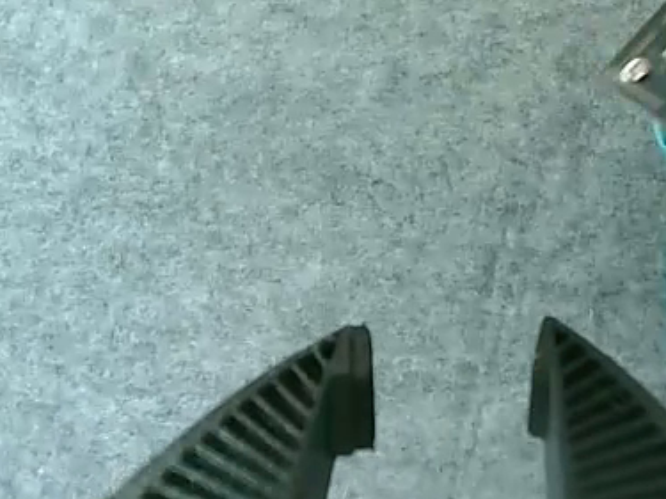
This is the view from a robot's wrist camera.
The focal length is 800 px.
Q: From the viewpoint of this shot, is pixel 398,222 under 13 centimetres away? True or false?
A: False
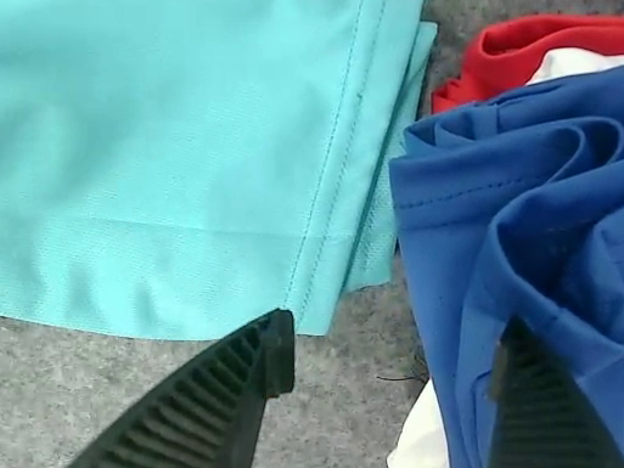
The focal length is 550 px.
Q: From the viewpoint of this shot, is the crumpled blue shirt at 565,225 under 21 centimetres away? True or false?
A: True
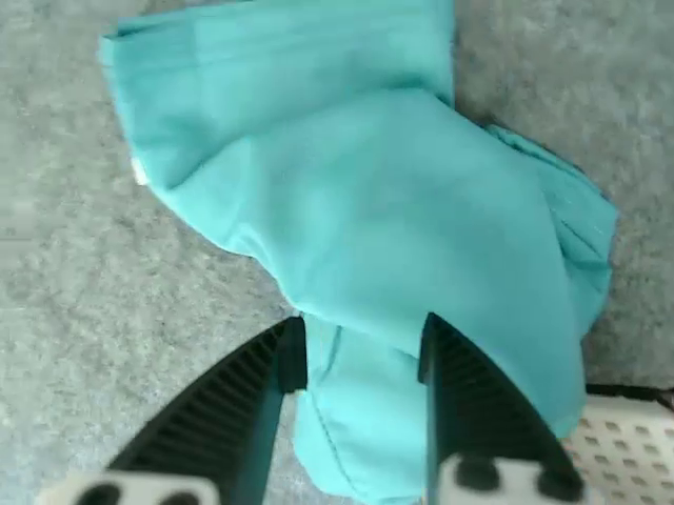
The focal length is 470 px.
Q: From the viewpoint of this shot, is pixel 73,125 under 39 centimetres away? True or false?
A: True
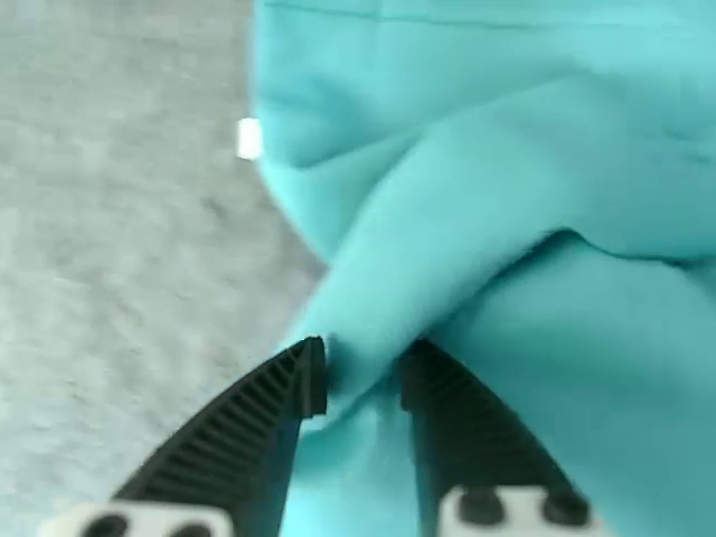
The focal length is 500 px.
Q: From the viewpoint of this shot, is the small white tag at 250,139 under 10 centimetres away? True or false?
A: False
